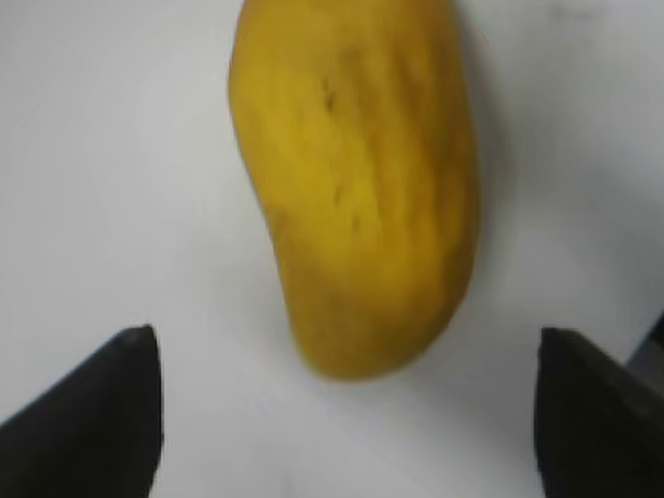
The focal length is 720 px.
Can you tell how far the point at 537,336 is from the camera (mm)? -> Around 213 mm.
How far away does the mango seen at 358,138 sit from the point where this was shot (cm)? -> About 15.6 cm.
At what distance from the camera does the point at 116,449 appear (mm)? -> Its depth is about 101 mm.
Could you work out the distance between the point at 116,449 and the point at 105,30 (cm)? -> 14.6 cm or so.
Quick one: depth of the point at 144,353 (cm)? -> Its depth is about 11.0 cm.
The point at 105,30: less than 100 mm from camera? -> no
